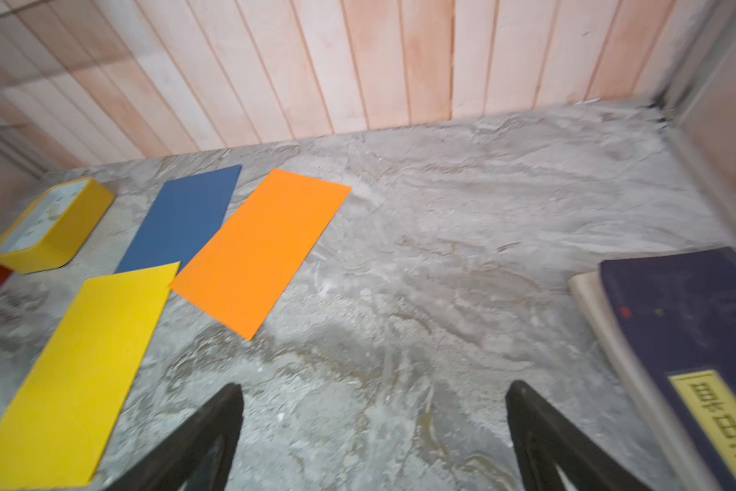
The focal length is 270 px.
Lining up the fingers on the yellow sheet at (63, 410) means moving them 32.0 centimetres to the left and 18.0 centimetres down.
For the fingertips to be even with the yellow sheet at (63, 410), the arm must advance 11.3 centimetres.
